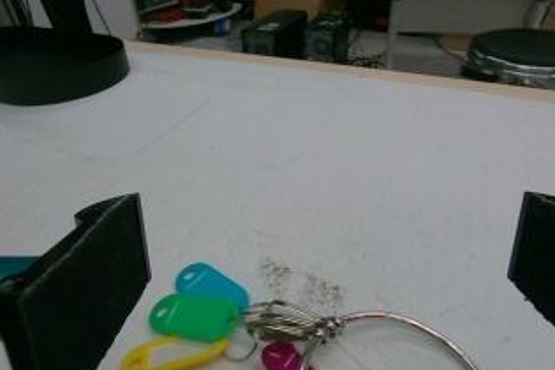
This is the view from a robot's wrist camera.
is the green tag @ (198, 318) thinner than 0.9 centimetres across no
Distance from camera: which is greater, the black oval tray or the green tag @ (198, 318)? the black oval tray
